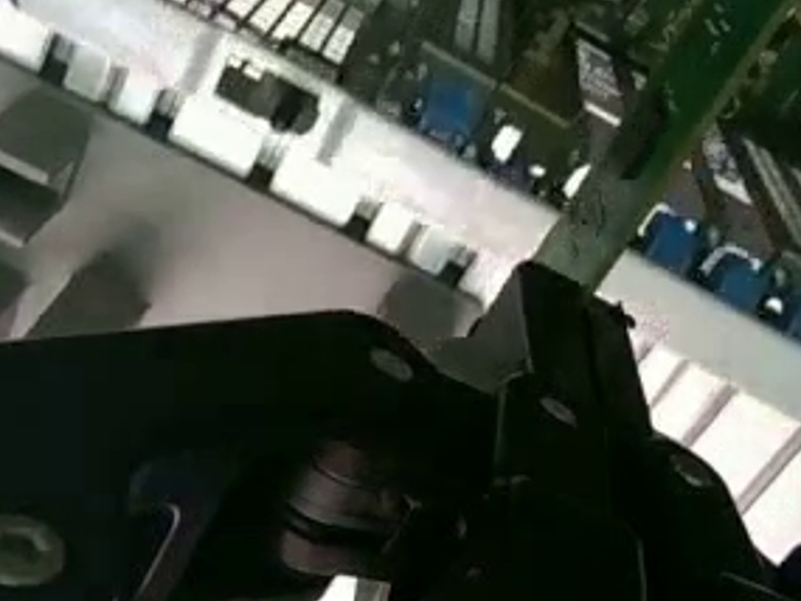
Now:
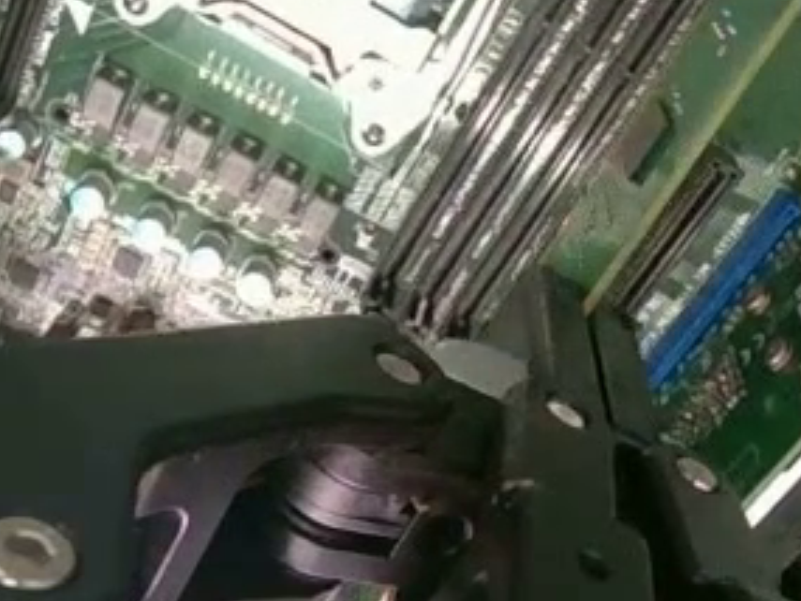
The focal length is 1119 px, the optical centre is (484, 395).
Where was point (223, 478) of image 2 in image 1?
on the gripper
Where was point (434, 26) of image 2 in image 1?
out of view
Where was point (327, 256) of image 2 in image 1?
out of view
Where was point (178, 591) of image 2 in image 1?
on the gripper
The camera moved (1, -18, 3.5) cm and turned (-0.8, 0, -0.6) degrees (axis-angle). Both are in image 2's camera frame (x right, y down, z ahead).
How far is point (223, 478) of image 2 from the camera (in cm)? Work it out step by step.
In image 1: it moves with the camera, so can't triangulate
Depth ≈ 9.9 cm
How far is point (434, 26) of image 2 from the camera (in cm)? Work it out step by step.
In image 1: out of view, so can't triangulate
Depth ≈ 22.8 cm
